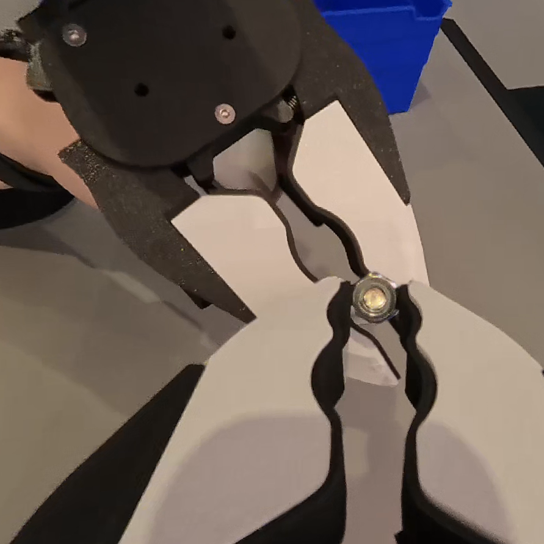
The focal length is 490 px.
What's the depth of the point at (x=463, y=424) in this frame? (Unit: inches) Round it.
Maybe 3in.

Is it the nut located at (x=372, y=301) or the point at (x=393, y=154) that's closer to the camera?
Going with the nut located at (x=372, y=301).

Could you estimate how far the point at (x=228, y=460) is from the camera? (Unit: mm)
75mm from the camera.

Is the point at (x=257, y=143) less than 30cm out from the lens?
yes

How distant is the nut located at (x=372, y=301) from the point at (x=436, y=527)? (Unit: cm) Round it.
approx 8cm

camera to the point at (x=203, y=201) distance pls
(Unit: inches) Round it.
Depth: 6in.

